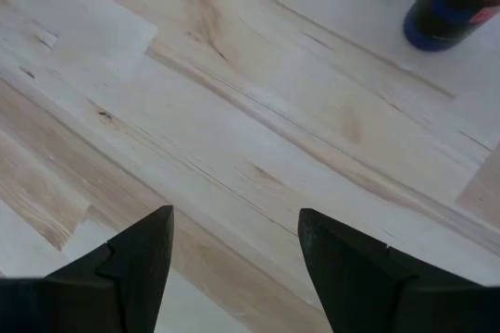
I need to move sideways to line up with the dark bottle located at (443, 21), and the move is 11 cm to the right.
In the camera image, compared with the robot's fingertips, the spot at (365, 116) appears higher.
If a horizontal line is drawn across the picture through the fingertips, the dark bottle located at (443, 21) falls above it.
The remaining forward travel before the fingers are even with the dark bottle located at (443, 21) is 7 cm.
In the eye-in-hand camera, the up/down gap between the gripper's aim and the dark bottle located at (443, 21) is 7 cm up.
